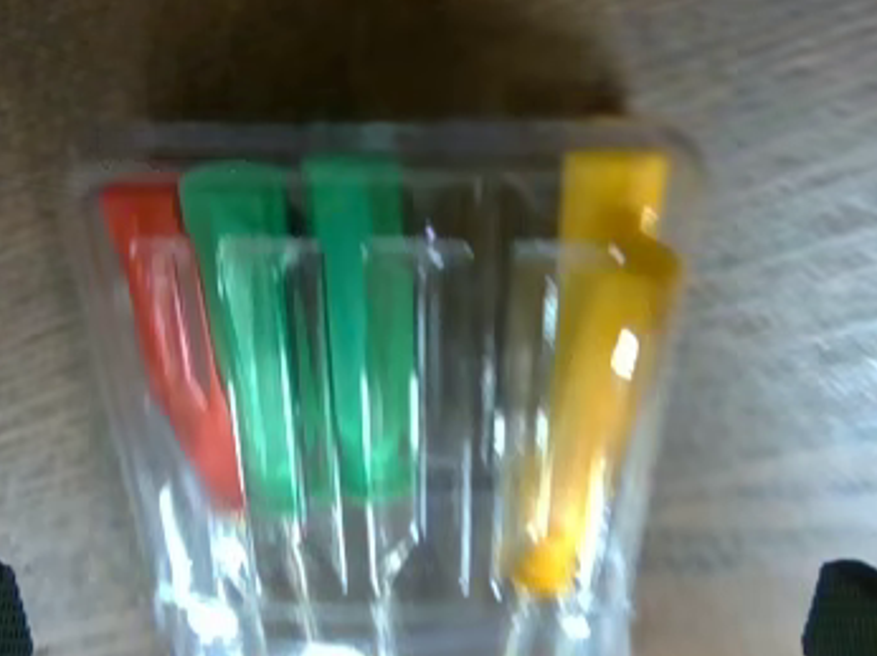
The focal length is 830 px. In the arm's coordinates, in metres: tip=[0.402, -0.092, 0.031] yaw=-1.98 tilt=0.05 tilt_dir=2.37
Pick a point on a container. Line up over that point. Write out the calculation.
Container: pixel (381, 292)
Spot straight below the gripper: (410, 432)
Offset right in the picture ≈ -0.004 m
Offset up in the picture ≈ 0.025 m
Picture right, in the arm's axes = (cos(yaw), sin(yaw)) = (cos(-1.98), sin(-1.98)) = (-0.398, -0.917)
Picture up, in the arm's axes = (-sin(yaw), cos(yaw)) = (0.917, -0.398)
Move = offset right × picture right + offset up × picture up = -0.004 × (-0.398, -0.917) + 0.025 × (0.917, -0.398) = (0.025, -0.006) m
New position = tip + move = (0.402, -0.092) + (0.025, -0.006) = (0.427, -0.098) m
Distance to move = √(0.025² + (-0.006)²) = 0.026 m
Already lined up (within 0.02 m)? 0.026 ≥ 0.02, so no
